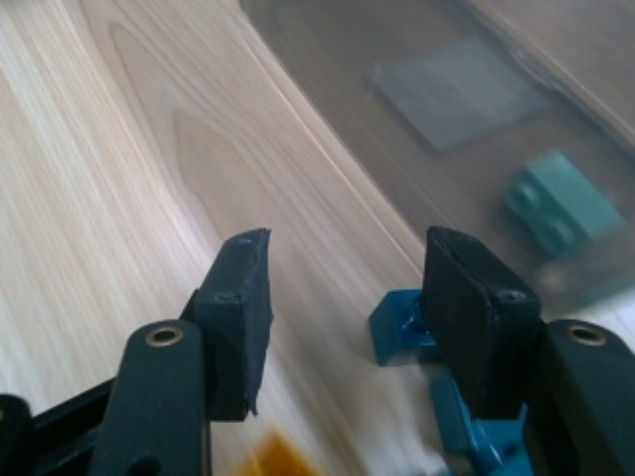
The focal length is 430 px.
**Question:** i need the depth for the teal block
I need it in m.
**Answer:** 0.141

**Question:** Estimate the teal block's real width, not how big it looks in the image. I need it in m.
**Answer:** 0.031

